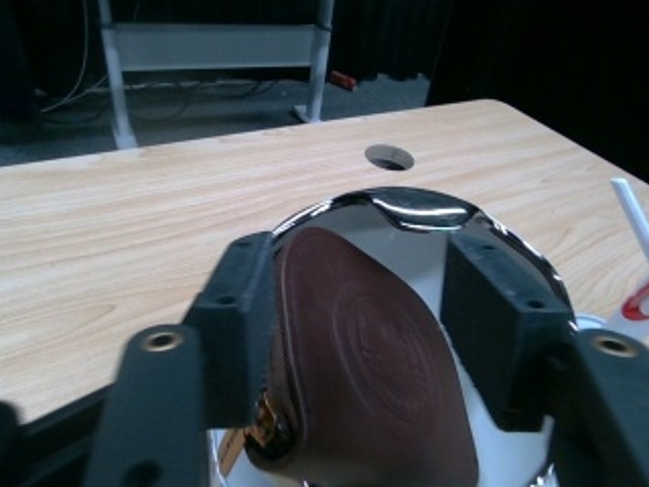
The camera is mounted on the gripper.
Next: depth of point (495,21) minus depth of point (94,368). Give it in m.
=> 1.01 metres
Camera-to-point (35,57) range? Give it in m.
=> 1.53 metres
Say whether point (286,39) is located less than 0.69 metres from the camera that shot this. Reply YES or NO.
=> NO
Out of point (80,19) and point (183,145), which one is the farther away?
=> point (80,19)
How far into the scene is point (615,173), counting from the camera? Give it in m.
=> 0.49 metres
